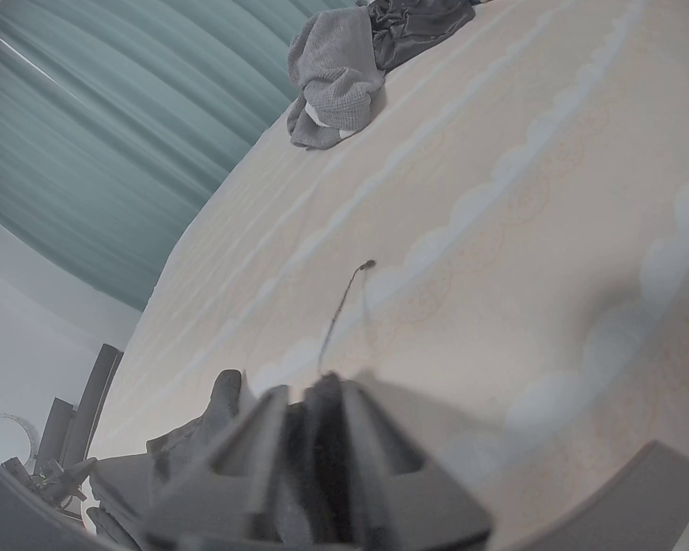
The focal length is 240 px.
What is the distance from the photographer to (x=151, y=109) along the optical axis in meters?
0.951

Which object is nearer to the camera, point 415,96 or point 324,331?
point 324,331

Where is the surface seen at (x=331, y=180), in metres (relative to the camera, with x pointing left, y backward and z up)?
(0.010, -0.210, 0.085)

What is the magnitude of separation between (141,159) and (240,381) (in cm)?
175.8

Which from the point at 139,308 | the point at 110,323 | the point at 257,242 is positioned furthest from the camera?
the point at 139,308

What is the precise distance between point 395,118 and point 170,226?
1.873 meters

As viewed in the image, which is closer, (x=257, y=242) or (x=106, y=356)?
(x=257, y=242)

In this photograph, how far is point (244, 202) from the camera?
16.32 inches

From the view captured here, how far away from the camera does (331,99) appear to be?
0.677 feet

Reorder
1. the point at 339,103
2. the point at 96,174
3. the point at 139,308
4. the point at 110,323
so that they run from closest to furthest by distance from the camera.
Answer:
1. the point at 339,103
2. the point at 96,174
3. the point at 110,323
4. the point at 139,308

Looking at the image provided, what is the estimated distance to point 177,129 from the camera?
1.082m

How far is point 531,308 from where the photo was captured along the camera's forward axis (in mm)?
72

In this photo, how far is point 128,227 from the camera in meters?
1.404

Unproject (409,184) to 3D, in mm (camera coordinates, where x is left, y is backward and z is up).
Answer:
(-40, -141, 54)

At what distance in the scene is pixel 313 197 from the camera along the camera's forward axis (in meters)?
0.218

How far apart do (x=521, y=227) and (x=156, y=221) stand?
2.013 m

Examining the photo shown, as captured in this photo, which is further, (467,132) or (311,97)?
(311,97)

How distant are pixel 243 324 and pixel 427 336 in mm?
149

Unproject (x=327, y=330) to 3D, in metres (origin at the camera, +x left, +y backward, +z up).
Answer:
(0.009, -0.127, -0.029)

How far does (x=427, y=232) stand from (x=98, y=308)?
2.813 metres

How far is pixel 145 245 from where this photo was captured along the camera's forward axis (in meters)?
1.547

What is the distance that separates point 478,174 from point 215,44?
154.8 cm

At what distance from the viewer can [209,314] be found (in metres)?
0.253
